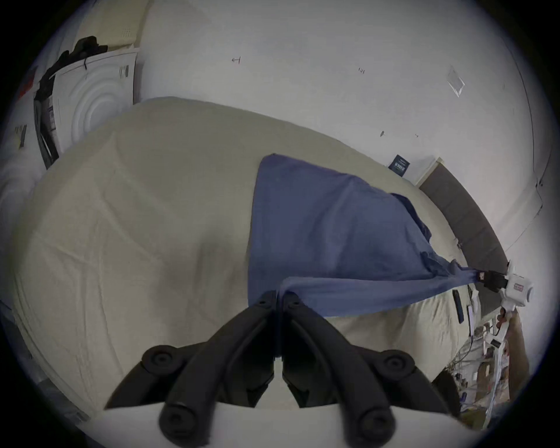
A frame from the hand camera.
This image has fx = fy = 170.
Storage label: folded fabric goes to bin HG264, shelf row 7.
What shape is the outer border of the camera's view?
Rounded, like a circle

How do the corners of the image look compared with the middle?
Much darker, nearly black

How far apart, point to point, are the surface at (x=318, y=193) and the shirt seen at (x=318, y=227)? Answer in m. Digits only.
0.096

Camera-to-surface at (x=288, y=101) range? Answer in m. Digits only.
0.759

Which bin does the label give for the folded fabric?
The label gives bin HG264 for the folded fabric.

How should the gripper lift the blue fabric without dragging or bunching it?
Pinch an edge and lift slowly

